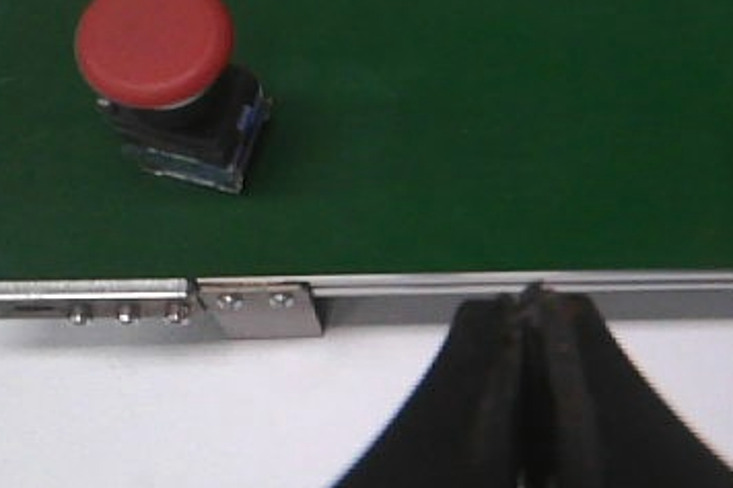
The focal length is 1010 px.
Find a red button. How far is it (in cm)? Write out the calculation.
Position in the image: (157, 29)
Opposite edges: (77, 40), (231, 40)
Size in pixels = 231 − 77 = 154 px
Real size ≈ 3.9 cm
Depth = focal length × real size / size in pixels = 1010 × 3.9 / 154 = 25.6 cm
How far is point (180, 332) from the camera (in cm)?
36.7
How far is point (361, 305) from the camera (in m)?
0.38
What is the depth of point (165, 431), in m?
0.35
